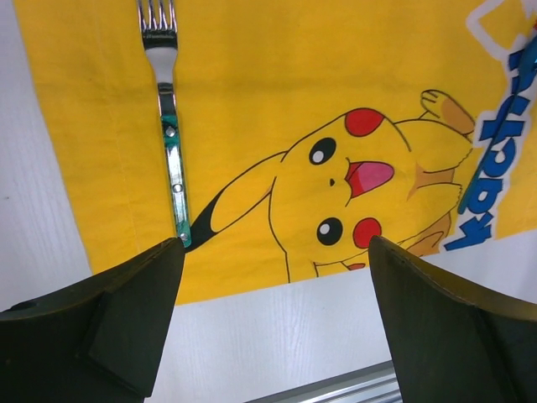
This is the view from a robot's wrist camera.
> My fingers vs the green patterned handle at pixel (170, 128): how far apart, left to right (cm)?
Maybe 7.9 centimetres to the left.
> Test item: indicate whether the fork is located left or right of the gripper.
I'd say left.
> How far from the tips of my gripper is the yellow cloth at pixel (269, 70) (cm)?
approx 16.1 centimetres
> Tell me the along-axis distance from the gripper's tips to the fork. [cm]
Around 15.1 centimetres forward.
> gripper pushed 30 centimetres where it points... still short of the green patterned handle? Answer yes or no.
no
